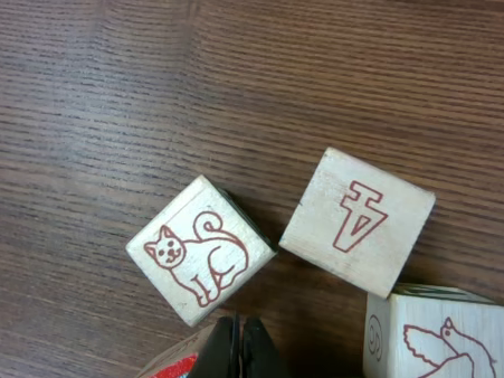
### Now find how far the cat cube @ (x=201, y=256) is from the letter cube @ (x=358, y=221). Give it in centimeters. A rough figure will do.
4 centimeters.

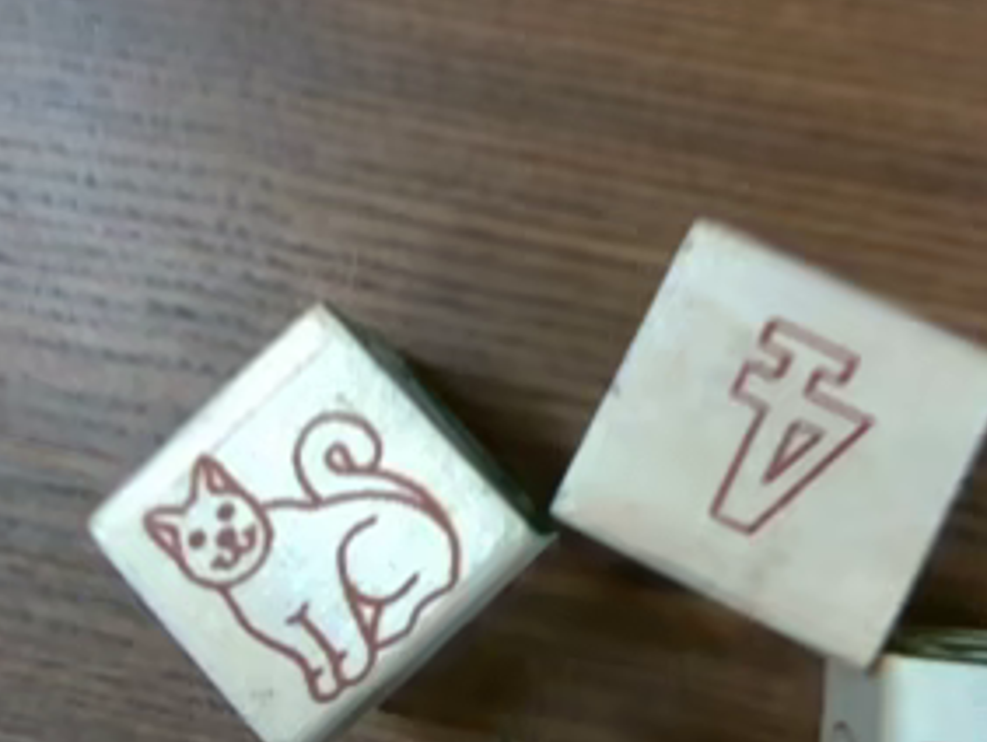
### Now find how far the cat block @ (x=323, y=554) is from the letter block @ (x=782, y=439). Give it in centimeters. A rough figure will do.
4 centimeters.

